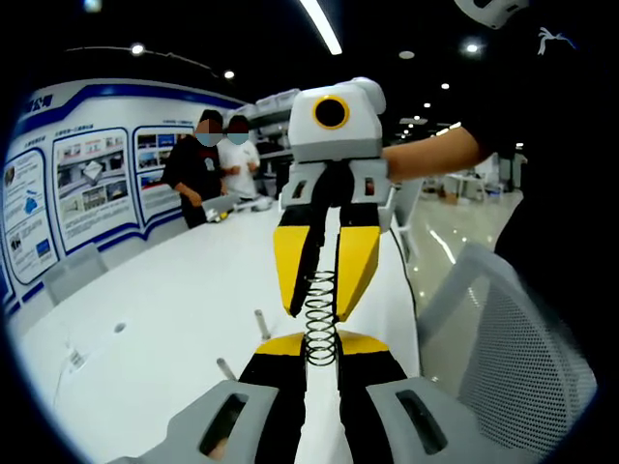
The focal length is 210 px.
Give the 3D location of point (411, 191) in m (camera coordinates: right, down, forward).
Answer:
(0.566, -0.265, 1.095)

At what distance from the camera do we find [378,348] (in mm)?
79

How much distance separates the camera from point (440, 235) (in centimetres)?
263.4

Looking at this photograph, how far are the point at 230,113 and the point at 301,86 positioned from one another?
6.385 feet

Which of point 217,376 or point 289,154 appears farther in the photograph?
point 289,154

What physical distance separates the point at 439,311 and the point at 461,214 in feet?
14.046

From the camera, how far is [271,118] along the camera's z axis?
7.845 ft

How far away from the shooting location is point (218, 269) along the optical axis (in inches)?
22.49

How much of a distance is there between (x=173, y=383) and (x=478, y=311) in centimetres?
44.5

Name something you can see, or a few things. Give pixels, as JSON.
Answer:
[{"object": "coiled wire spring", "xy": [321, 319]}]

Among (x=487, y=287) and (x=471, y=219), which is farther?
(x=471, y=219)

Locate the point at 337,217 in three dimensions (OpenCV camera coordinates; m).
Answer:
(0.109, -0.100, 1.023)

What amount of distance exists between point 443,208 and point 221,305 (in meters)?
4.739

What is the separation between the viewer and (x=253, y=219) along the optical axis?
1.162 metres

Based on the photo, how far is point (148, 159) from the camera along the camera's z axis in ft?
5.225

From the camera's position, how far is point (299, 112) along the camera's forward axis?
0.455ft

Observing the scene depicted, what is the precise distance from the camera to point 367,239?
0.325 ft

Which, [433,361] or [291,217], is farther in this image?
[433,361]
